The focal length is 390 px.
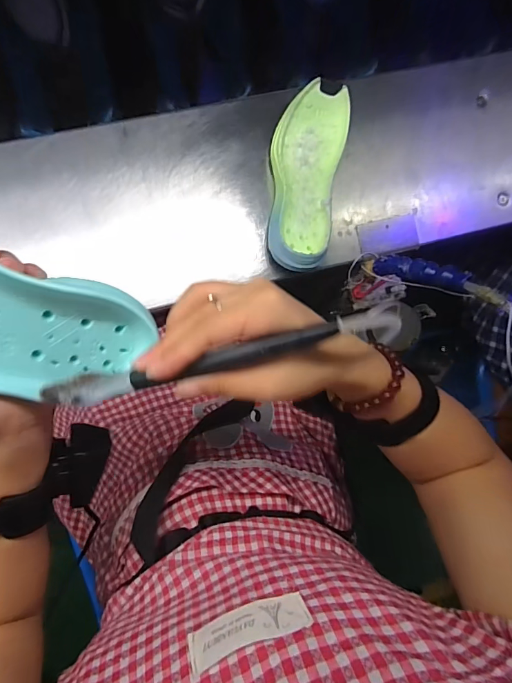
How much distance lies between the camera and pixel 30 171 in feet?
1.519

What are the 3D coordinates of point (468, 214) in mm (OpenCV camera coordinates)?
(304, -181, 600)

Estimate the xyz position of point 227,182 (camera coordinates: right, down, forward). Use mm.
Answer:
(-39, -205, 518)

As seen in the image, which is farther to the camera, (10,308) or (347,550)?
(347,550)

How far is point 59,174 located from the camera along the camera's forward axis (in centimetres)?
46.9

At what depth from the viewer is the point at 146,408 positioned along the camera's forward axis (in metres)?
0.488

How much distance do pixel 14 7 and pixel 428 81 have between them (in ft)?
1.811

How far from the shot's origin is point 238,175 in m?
0.521

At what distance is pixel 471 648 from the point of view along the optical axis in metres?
0.192

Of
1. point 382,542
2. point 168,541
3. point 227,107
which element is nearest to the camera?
point 168,541

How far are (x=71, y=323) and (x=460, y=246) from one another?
1005 mm

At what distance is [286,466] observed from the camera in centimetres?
40.5

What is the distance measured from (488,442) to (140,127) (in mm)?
511

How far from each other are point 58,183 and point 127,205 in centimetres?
8.4

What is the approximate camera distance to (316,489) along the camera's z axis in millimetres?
403

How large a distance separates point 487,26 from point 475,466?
2.265 feet

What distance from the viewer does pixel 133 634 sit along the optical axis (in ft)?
0.761

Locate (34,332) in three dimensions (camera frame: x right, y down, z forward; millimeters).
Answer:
(-128, -5, 217)

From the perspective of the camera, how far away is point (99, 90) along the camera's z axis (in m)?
0.525

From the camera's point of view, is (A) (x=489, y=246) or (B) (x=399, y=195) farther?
(A) (x=489, y=246)

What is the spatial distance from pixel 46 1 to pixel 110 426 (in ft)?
1.764

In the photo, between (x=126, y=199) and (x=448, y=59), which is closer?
(x=126, y=199)

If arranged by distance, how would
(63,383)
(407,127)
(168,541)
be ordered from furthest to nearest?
1. (407,127)
2. (168,541)
3. (63,383)
